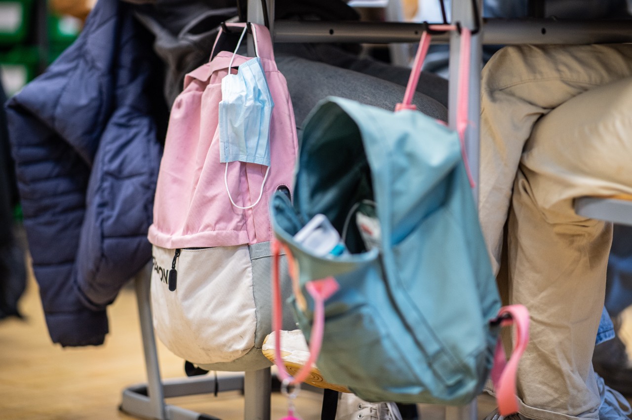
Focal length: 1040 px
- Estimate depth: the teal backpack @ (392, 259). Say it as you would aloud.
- One hundred eight centimetres.
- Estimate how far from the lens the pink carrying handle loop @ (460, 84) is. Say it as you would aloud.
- One hundred twenty-one centimetres.
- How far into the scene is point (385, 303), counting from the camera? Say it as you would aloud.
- One hundred nine centimetres.
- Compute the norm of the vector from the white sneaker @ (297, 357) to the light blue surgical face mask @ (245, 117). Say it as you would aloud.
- Thirty-two centimetres.
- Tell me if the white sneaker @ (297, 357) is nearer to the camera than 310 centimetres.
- Yes.
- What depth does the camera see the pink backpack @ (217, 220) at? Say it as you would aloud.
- One hundred thirty-eight centimetres.
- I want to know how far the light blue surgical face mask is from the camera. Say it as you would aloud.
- One hundred thirty-six centimetres.
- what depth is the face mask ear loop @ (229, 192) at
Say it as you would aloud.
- One hundred thirty-eight centimetres.
